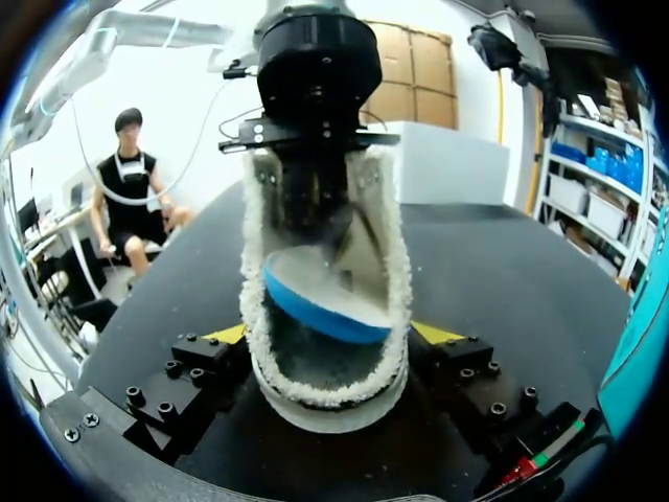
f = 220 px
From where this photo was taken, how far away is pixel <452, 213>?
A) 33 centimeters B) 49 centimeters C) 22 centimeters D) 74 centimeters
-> A
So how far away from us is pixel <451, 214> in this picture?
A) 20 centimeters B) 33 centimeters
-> B
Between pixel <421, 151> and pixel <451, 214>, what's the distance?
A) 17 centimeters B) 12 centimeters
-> B
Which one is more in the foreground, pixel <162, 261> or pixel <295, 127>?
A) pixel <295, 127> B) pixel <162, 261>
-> A
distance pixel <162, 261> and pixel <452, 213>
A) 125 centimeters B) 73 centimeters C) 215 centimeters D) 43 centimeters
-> D
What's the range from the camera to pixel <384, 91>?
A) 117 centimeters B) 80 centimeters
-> A
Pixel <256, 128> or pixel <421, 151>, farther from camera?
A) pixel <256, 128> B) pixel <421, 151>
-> B
